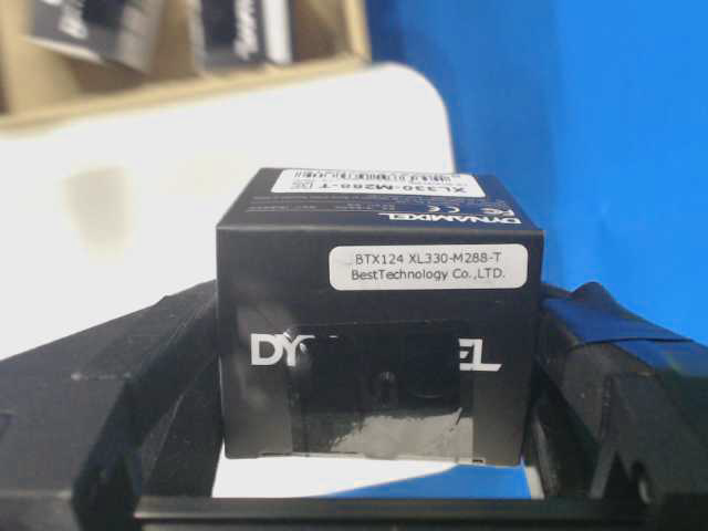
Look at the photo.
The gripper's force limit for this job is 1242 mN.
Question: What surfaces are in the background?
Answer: There is a white surface with a rounded corner beside a bright blue area.

Question: For this image, determine the depth of the small black cube-like box near (377, 321). Round it.
Answer: 5 inches

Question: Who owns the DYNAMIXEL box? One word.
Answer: Unknown

Question: The spot at pixel (422, 189) — depth? Round it.
Answer: 6 inches

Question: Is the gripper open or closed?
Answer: The gripper is closed around a box.

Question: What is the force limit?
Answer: 1242 mN

